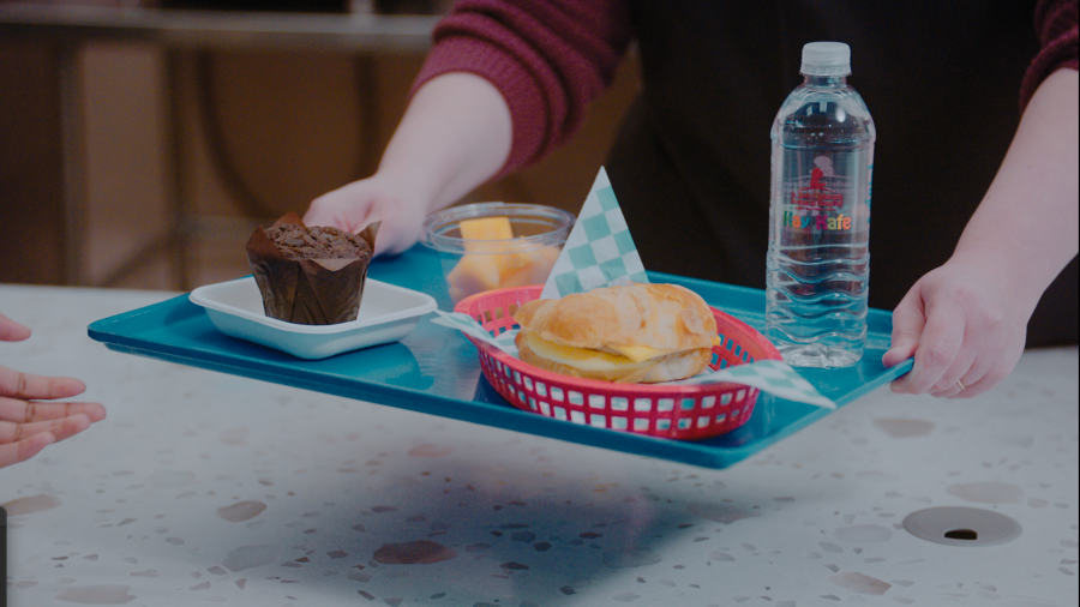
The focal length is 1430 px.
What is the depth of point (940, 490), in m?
1.00
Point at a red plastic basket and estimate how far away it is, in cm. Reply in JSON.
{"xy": [615, 396], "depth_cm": 77.9}
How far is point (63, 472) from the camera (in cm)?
100.9
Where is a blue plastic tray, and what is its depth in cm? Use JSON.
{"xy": [461, 378], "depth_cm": 88.4}
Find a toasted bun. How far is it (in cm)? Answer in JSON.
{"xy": [624, 319], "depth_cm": 83.2}
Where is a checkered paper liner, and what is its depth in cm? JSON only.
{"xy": [731, 374], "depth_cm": 75.5}
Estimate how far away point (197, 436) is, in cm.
107.7
